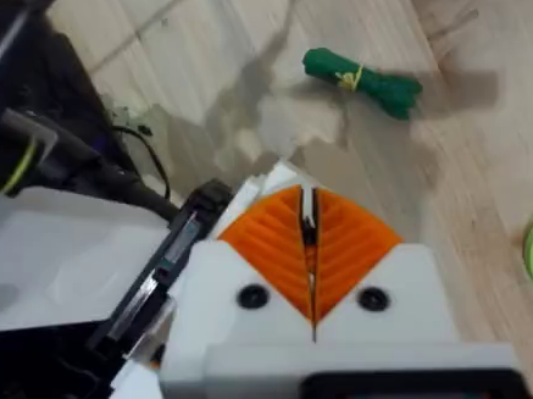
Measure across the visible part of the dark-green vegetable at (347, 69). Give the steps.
Actual size ≈ 9.8 cm
Opposite edges: (308, 50), (416, 103)
Size in the image = √((416 - 308)² + (103 - 50)²) = 120 px
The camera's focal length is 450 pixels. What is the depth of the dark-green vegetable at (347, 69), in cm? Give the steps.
Depth = focal length · actual size / size in the image = 450 · 9.8 / 120 = 36.8 cm
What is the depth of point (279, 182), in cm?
22.9
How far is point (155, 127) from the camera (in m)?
0.413
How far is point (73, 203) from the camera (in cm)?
18.2
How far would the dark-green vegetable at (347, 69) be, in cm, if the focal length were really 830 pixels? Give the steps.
Depth = focal length · actual size / size in the image = 830 · 9.8 / 120 = 67.8 cm
